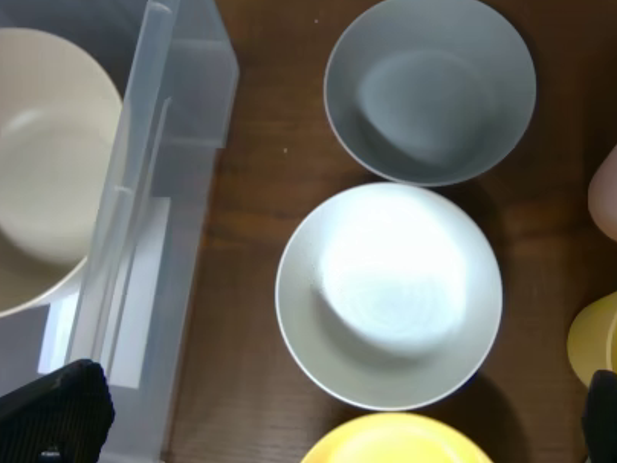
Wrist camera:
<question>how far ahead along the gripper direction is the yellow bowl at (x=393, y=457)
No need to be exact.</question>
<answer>~134 mm</answer>
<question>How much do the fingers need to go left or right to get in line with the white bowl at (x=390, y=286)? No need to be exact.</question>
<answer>right by 30 mm</answer>
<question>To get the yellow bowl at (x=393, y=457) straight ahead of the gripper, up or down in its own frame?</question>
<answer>down</answer>
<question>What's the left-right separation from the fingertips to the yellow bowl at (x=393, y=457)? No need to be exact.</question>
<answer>right by 31 mm</answer>
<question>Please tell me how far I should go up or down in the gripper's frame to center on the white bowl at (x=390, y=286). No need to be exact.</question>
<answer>down by 89 mm</answer>
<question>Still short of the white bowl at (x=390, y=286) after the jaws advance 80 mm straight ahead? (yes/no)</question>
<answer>yes</answer>
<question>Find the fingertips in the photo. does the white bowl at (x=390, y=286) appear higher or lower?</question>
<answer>higher</answer>
